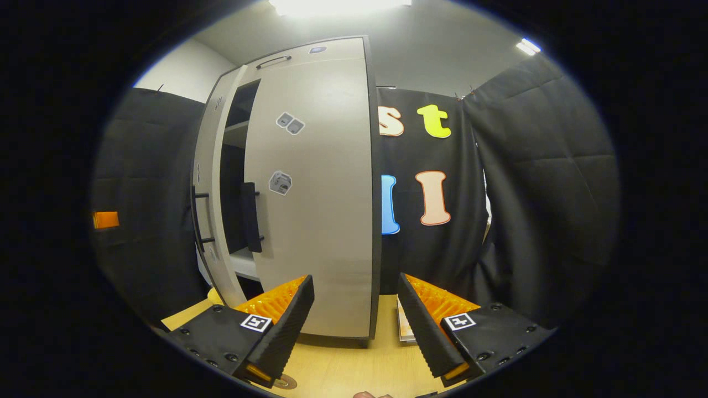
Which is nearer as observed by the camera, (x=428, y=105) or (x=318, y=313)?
(x=318, y=313)

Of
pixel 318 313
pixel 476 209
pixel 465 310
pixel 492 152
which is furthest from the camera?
pixel 476 209

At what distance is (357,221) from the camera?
0.993 feet

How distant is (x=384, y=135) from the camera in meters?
0.841

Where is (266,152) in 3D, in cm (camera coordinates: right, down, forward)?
(-17.4, -11.4, 30.0)

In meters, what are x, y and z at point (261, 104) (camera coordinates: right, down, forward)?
(-0.209, -0.250, 0.291)

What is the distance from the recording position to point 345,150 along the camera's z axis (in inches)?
11.44

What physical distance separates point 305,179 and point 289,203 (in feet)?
0.191

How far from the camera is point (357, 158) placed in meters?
0.291

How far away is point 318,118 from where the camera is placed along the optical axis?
0.943 feet

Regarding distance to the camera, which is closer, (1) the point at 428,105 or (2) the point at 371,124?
(2) the point at 371,124

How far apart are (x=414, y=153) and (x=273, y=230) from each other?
79.8 centimetres

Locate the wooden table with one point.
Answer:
(343, 365)

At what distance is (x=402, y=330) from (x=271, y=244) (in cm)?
49.4

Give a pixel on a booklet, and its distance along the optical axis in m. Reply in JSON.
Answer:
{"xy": [402, 326], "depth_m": 0.426}

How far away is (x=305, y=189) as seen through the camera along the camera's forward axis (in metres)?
0.302

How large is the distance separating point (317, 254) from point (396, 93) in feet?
3.568

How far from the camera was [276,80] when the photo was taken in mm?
283

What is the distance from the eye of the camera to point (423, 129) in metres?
0.861
